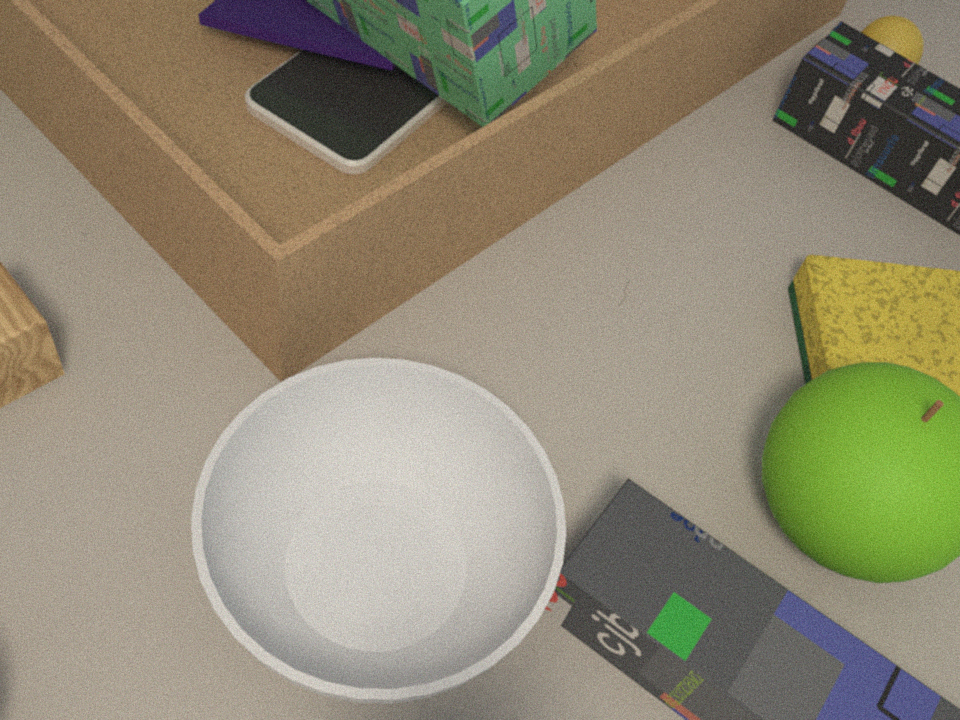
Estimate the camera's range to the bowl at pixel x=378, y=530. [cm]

37.1

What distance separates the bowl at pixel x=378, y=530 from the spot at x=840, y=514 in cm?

15.9

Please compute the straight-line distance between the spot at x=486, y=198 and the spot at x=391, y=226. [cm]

5.7

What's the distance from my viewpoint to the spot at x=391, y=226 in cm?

38.3

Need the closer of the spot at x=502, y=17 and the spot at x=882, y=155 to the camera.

spot at x=502, y=17

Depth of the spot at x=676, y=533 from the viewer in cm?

35.0

